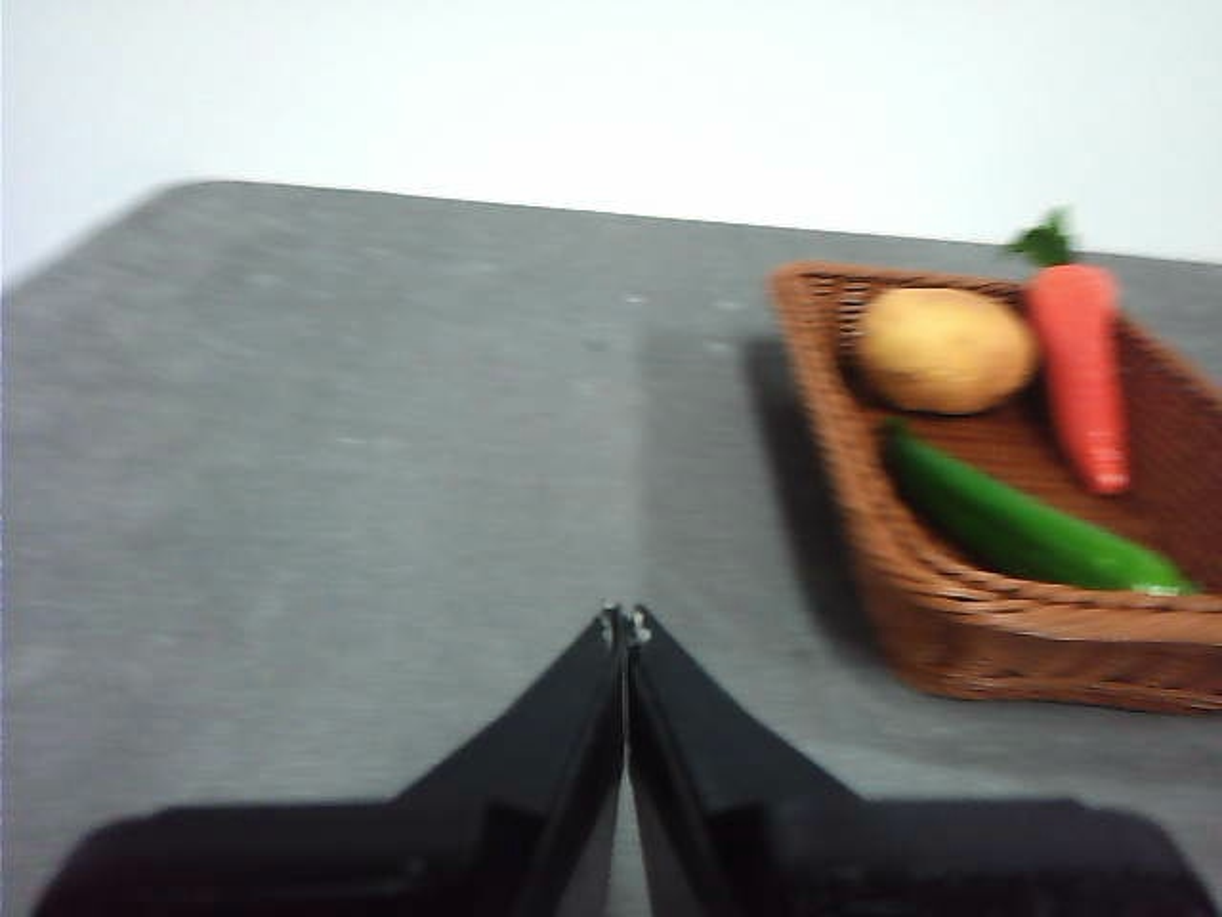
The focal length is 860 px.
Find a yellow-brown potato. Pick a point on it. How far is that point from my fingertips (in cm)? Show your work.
Where the fingertips would meet: at (624, 634), depth ≈ 13.3 cm
Yellow-brown potato: at (946, 348), depth ≈ 40.8 cm
Ahead = object depth − fingertip depth = 40.8 − 13.3 = 27.5 cm
Right of the fingertips ≈ 15.1 cm
Down from the fingertips ≈ -7.9 cm
Total distance = √(ahead² + right² + down²) = √(27.5² + 15.1² + (-7.9)²) = 32.4 cm
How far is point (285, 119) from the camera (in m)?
0.669
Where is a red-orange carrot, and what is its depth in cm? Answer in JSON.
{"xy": [1083, 373], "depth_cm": 41.5}
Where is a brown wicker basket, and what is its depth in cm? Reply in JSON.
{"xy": [993, 633], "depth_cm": 23.7}
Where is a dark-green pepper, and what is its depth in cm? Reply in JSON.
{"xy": [1022, 522], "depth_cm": 32.0}
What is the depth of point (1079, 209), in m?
0.732
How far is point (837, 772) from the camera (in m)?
0.258
